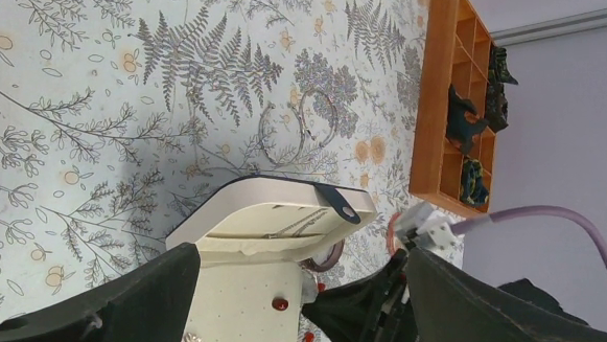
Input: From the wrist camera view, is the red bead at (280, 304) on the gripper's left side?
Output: yep
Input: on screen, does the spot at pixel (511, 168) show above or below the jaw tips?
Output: above
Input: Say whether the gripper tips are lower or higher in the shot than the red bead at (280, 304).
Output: higher
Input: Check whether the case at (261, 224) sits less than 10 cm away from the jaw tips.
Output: nope
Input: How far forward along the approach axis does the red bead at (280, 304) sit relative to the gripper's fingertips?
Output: about 8.7 cm
